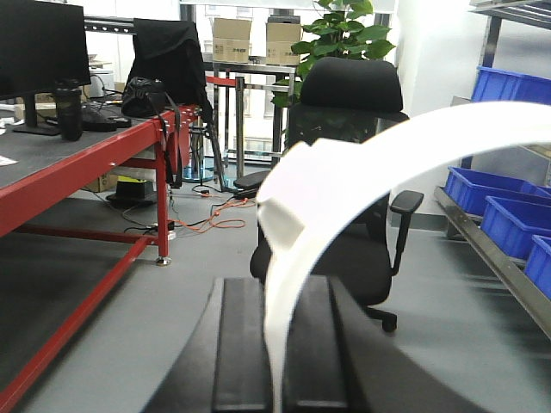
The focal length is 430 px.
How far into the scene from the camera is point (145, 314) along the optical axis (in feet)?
6.06

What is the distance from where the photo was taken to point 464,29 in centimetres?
250.1

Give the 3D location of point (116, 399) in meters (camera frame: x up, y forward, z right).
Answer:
(-0.681, 1.412, -0.519)

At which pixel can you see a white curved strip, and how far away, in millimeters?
(344,180), 84 millimeters

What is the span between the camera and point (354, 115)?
5.781 ft

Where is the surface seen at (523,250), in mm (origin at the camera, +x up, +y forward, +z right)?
(-229, 1687, 978)

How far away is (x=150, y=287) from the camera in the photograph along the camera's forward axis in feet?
6.70

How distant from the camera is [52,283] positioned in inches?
79.80

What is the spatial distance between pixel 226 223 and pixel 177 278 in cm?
70.6

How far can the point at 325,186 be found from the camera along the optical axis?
3.39 inches

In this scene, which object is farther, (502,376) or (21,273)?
(21,273)

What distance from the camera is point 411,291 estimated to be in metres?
2.19

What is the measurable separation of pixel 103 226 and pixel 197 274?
86.8 centimetres

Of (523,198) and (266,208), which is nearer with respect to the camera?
(266,208)

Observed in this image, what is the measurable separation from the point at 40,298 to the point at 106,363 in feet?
1.85

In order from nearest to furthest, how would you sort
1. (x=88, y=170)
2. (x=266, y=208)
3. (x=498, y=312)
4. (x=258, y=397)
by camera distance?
(x=258, y=397) < (x=266, y=208) < (x=88, y=170) < (x=498, y=312)

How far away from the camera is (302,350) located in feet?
0.27

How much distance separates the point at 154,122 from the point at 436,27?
1771 millimetres
